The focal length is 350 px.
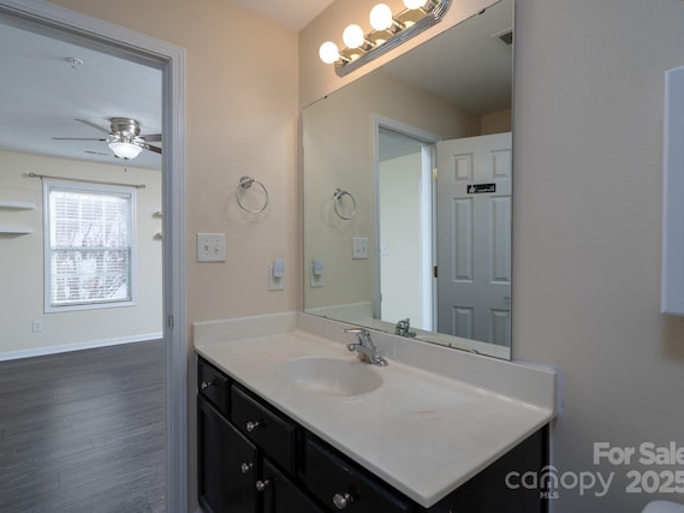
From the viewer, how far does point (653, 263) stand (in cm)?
81

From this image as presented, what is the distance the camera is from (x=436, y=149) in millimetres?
1292

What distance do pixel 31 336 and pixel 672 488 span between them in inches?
222

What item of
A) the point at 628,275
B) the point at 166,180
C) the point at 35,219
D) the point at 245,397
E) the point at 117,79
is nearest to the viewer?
the point at 628,275

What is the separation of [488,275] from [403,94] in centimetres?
81

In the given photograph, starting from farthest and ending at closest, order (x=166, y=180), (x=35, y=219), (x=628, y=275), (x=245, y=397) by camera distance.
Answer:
(x=35, y=219) → (x=166, y=180) → (x=245, y=397) → (x=628, y=275)

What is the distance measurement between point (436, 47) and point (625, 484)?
4.68 ft

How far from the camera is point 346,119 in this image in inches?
66.5

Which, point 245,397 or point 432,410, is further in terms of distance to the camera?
point 245,397

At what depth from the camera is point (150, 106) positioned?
9.07 feet

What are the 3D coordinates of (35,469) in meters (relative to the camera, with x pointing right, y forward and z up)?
(-1.77, 1.94, -1.23)

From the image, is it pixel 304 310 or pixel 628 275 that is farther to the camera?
pixel 304 310

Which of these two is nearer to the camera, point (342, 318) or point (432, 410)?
point (432, 410)

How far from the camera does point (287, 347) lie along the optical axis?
1.58m

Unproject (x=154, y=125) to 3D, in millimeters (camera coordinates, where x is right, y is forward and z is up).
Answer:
(-1794, 3247, 1251)

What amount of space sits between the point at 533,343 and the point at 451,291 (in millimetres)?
321

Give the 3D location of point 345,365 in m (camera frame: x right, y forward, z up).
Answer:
(0.01, 1.39, -0.44)

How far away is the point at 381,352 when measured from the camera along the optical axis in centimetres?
142

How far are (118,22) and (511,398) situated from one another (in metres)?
1.97

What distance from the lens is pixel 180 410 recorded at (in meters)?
1.54

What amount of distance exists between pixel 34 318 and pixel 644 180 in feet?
18.5

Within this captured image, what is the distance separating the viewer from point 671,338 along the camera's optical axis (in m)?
0.80

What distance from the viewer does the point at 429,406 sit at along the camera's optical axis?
0.98 m
